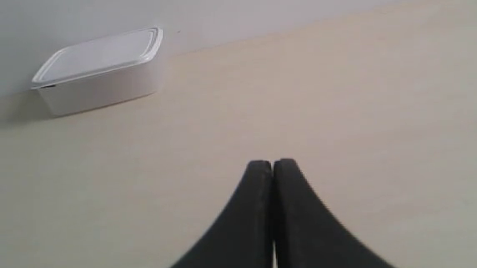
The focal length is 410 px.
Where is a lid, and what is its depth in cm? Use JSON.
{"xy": [104, 54], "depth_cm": 62.6}
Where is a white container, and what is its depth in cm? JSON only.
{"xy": [98, 73], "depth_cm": 58.4}
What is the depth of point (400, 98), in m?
0.459
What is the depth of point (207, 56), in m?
0.678
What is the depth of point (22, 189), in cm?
47.1
